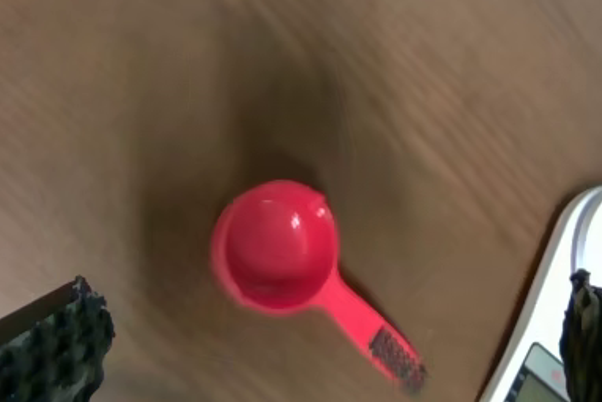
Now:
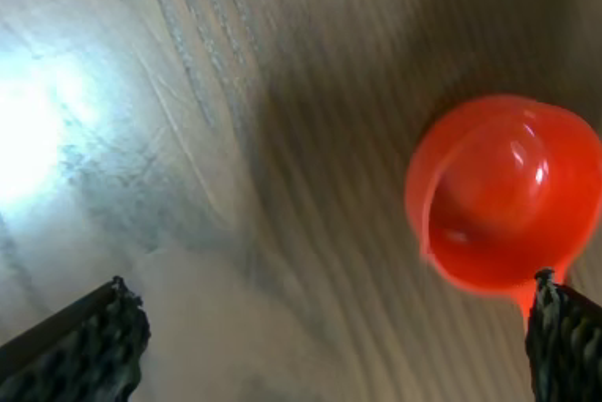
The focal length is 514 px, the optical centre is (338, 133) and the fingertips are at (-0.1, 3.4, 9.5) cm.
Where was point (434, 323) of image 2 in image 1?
[288, 359]
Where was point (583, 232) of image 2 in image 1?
[333, 257]
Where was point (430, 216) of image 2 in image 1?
[234, 272]
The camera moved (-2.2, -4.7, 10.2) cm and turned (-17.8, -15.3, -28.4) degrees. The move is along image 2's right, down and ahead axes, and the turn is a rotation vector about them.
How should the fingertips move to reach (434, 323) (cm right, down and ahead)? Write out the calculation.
Same point in image 1: (288, 359)
Lens distortion: small
Without the rotation = (288, 359) rotated by (17.8, 15.3, 28.4) degrees = (364, 177)
Shift in y = 177 - 323 = -146 px
Pixels from centre = 177 - 133 = 44 px
Depth = (focal length × move down - pixels from centre × move ahead) / shift = (514 × (-4.7) - 44 × 10.2) / (-146) = (-2415.8 - 448.8) / (-146) = -2864.6 / (-146) = 19.6 cm
Right of the camera = (x - centre x) × depth / focal length = (434 - 338) × 19.6 / 514 = 3.7 cm
Down from the camera = (y - centre y) × depth / focal length = (323 - 133) × 19.6 / 514 = 7.2 cm
From the fingertips = (right, down, depth) - fingertips = (3.7, 7.2, 19.6) - (-0.1, 3.4, 9.5) = (3.8, 3.8, 10.1) cm
Would the fingertips close on that exact spot? no
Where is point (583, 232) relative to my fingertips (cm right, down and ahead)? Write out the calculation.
Same point in image 1: (333, 257)
Lens distortion: small
Without the rotation = (333, 257) rotated by (17.8, 15.3, 28.4) degrees = (447, 118)
Shift in x = 447 - 583 = -136 px
Pixels from centre = 447 - 338 = 109 px
Depth = (focal length × move right - pixels from centre × move ahead) / shift = (514 × (-2.2) - 109 × 10.2) / (-136) = (-1130.8 - 1111.8) / (-136) = -2242.6 / (-136) = 16.5 cm
Right of the camera = (x - centre x) × depth / focal length = (583 - 338) × 16.5 / 514 = 7.9 cm
Down from the camera = (y - centre y) × depth / focal length = (232 - 133) × 16.5 / 514 = 3.2 cm
From the fingertips = (right, down, depth) - fingertips = (7.9, 3.2, 16.5) - (-0.1, 3.4, 9.5) = (8.0, -0.2, 7.0) cm
Would the fingertips close on that exact spot? no
